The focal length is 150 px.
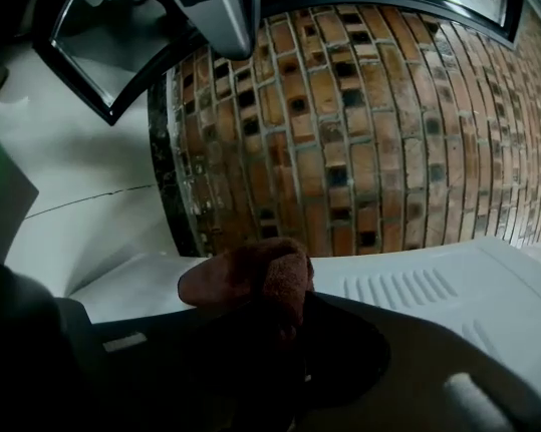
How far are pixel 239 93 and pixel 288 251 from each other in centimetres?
40.8

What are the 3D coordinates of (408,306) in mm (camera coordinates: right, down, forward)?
(123, 83, 93)

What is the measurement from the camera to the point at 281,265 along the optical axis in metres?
0.10

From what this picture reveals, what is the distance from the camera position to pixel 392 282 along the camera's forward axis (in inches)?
4.97

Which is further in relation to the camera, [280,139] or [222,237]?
[222,237]

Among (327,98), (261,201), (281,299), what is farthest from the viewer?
(261,201)

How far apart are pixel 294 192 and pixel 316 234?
115mm

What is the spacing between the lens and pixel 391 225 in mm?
290

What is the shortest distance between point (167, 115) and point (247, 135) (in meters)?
0.31

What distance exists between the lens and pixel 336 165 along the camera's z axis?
0.30 meters

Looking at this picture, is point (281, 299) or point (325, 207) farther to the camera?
point (325, 207)

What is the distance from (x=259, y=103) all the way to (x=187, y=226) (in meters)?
0.42

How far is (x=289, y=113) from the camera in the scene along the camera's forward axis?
30.2 centimetres

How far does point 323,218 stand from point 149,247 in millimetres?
543

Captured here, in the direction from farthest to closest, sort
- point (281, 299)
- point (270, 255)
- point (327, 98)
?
point (327, 98)
point (270, 255)
point (281, 299)

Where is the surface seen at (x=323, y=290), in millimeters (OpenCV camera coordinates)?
(57, 82, 150)

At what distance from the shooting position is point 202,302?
0.408 ft

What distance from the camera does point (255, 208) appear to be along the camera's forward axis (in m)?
0.40

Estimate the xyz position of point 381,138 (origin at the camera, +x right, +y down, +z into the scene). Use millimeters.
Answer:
(231, -166, 251)

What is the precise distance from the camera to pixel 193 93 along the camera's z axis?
0.36 meters

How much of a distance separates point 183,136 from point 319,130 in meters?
0.40

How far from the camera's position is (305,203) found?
34.9cm

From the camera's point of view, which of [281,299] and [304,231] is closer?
[281,299]
